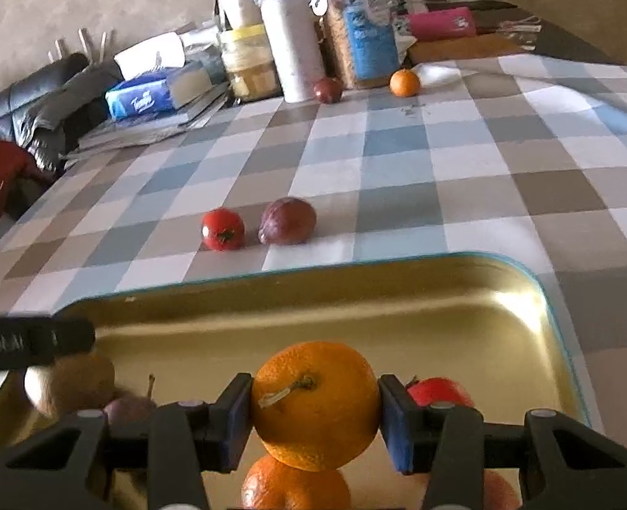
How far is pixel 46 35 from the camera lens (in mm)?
1677

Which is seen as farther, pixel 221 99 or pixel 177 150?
pixel 221 99

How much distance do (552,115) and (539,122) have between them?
0.99 inches

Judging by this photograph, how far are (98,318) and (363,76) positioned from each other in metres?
0.458

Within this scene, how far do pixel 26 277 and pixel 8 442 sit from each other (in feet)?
0.764

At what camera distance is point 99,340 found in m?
0.287

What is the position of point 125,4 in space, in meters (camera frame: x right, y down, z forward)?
(-0.766, -1.028, 1.582)

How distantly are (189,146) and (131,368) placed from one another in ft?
1.262

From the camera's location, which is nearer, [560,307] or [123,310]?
[560,307]

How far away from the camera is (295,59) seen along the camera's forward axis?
582 millimetres

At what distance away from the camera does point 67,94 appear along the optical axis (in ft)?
2.958

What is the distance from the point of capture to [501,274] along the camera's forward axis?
0.743ft

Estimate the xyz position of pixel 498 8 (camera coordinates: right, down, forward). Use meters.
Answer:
(0.468, -0.633, 0.997)

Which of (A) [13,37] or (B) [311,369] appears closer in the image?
(B) [311,369]

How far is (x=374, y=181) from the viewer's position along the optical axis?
0.385m

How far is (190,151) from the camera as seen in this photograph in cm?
56.1

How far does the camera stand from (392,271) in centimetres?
24.5

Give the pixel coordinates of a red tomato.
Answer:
(440,391)
